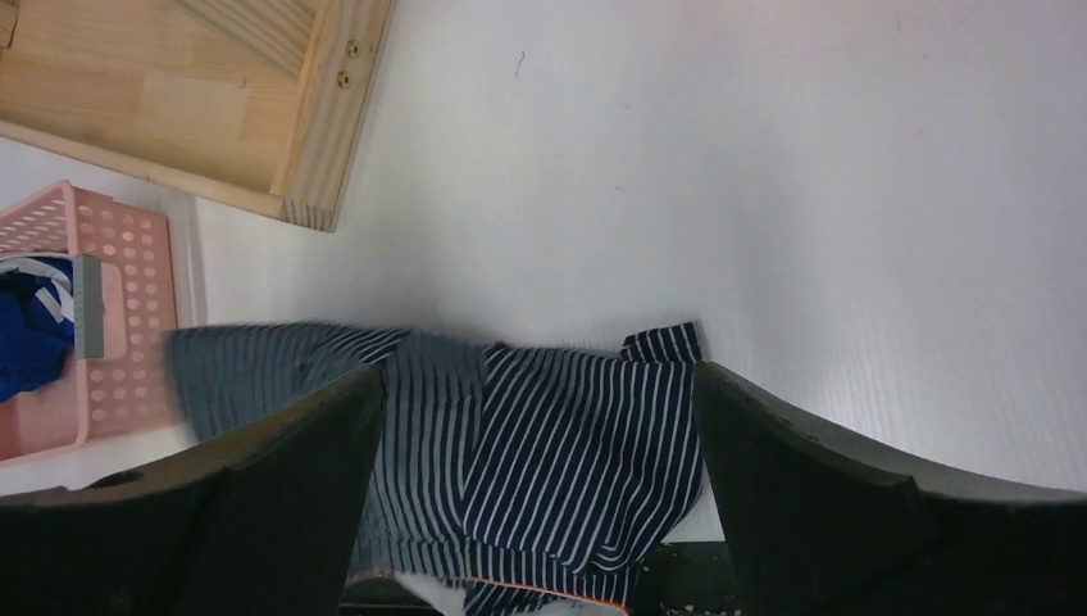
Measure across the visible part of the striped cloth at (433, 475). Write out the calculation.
Actual span ≈ 14.7 cm
Opposite edges: (433, 335), (433, 575)
Span in the image = 575 − 335 = 240 px
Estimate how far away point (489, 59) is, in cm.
37.3
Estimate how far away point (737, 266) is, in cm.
30.1
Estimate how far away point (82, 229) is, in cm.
42.1
